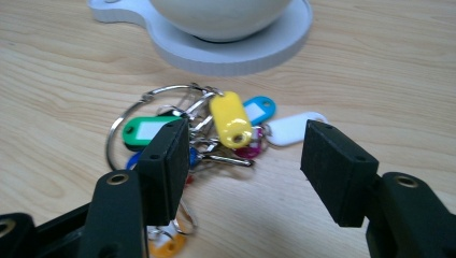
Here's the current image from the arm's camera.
Q1. Tell me whether the white stand at [242, 57] needs to go down or up in the image to reach the yellow tag at [233, 126].
A1. down

Q2. Where the yellow tag at [233, 126] currently is, that's where the blue tag at [260, 104] should go; what's the move in the camera's left/right, up/down and forward/back directions? No need to be exact.
A2. left: 2 cm / down: 2 cm / back: 3 cm

Q3. Is the yellow tag at [233, 126] less broad than 0.9 cm? (Y/N)
A3. N

